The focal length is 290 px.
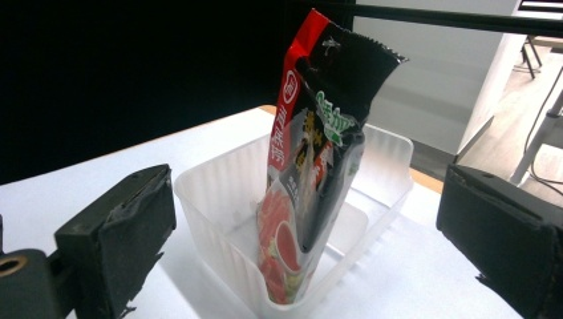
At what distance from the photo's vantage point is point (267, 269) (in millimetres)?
231

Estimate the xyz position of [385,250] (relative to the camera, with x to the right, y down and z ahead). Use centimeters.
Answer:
(11.2, 9.8, 30.9)

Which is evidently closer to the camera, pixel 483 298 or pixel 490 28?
pixel 483 298

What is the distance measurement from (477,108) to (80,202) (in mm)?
1720

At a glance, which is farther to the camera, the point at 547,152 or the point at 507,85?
the point at 507,85

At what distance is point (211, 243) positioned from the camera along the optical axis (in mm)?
234

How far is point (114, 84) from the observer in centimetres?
98.8

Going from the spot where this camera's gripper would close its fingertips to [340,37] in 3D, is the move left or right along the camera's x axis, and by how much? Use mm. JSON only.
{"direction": "right", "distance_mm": 25}

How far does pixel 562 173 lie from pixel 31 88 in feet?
7.730

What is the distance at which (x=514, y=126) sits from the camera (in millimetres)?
2041

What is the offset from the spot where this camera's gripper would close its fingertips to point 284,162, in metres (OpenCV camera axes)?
(-0.005, -0.003, 0.150)

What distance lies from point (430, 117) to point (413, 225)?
57.02 inches

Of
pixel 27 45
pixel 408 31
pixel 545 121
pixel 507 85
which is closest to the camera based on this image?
pixel 27 45

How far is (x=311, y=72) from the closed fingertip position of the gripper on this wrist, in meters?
0.089

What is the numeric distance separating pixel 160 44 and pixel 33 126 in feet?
1.569

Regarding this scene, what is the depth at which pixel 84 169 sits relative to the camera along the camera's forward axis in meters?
0.420

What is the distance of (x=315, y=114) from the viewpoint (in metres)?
0.192

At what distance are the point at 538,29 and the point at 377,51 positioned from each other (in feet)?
2.974

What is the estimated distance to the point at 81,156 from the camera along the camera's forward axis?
1012 mm

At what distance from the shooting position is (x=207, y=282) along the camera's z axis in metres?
0.272

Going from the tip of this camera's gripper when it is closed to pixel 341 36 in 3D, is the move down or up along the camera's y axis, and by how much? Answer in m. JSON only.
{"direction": "up", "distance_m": 0.077}

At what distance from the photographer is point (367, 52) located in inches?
5.13

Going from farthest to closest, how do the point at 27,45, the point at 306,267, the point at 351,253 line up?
the point at 27,45, the point at 351,253, the point at 306,267

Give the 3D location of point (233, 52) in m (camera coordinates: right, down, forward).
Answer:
(-0.212, -0.471, 1.273)

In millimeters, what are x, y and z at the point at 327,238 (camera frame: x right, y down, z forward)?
(31, 52, 191)

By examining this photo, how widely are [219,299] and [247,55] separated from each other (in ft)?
4.057

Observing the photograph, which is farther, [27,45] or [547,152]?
[547,152]
